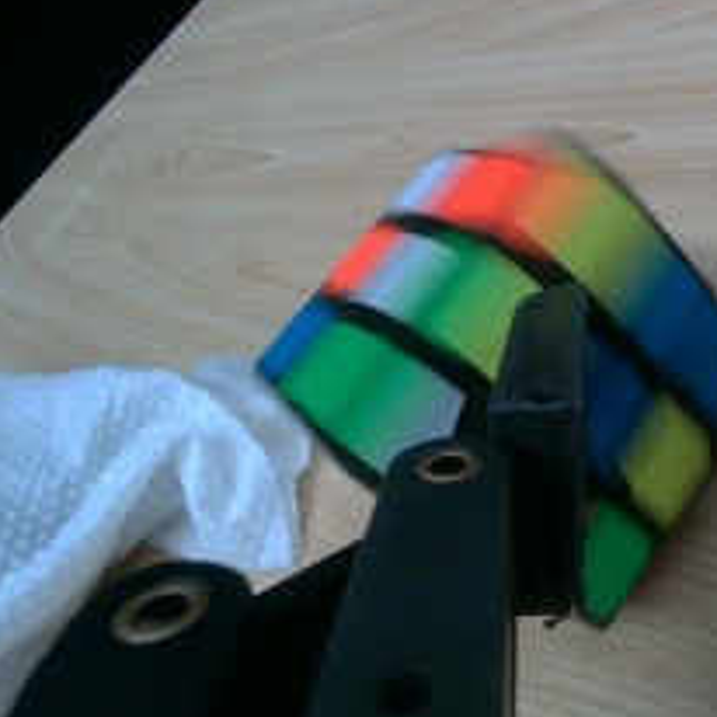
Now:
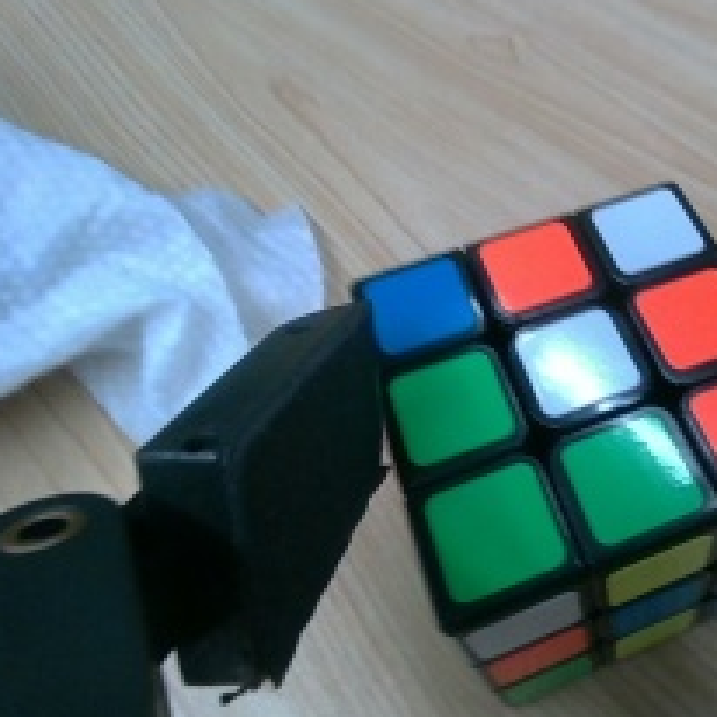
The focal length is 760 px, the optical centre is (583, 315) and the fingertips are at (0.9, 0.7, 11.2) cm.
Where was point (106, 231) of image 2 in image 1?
[126, 414]
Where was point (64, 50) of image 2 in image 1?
[94, 331]
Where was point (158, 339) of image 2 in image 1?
[188, 470]
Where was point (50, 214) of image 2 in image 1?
[82, 419]
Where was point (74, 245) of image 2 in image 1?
[108, 435]
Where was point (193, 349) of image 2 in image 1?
[220, 469]
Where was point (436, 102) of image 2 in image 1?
[359, 211]
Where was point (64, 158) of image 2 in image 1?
[82, 377]
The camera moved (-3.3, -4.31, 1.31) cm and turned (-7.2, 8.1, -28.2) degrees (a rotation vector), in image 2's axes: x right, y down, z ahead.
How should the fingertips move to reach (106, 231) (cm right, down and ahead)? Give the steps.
In image 1: (126, 414)
Lens distortion: small
Corrected for the turn = (126, 414) rotated by (7.2, -8.1, 28.2) degrees = (-4, 45)
Disparity in y = 45 − 231 = -186 px
Pixels from centre = 45 − 315 = -270 px
Depth = (focal length × move down − pixels from centre × move ahead) ÷ disparity = (760 × (-4.31) − (-270) × 1.31) ÷ (-186) = (-3275.6 − (-353.7)) ÷ (-186) = -2921.9 ÷ (-186) = 15.7 cm
Right of the camera = (x − centre x) × depth ÷ focal length = (106 − 583) × 15.7 ÷ 760 = -9.9 cm
Down from the camera = (y − centre y) × depth ÷ focal length = (231 − 315) × 15.7 ÷ 760 = -1.7 cm
From the fingertips = (right, down, depth) − fingertips = (-9.9, -1.7, 15.7) − (0.9, 0.7, 11.2) = (-10.8, -2.4, 4.5) cm
Would the fingertips close on that exact spot? no
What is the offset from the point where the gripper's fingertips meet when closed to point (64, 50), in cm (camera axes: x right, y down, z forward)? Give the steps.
In image 1: (94, 331)
Lens distortion: small
Corrected for the turn = (94, 331) rotated by (7.2, -8.1, 28.2) degrees = (-2, -59)
Disparity in y = -59 − 50 = -109 px
Pixels from centre = -59 − 315 = -374 px
Depth = (focal length × move down − pixels from centre × move ahead) ÷ disparity = (760 × (-4.31) − (-374) × 1.31) ÷ (-109) = (-3275.6 − (-489.94)) ÷ (-109) = -2785.66 ÷ (-109) = 25.6 cm
Right of the camera ≈ -17.7 cm
Down from the camera ≈ -9.1 cm
From the fingertips = (right, down, depth) − fingertips = (-17.7, -9.1, 25.6) − (0.9, 0.7, 11.2) = (-18.6, -9.8, 14.4) cm
Would the fingertips close on that exact spot? no
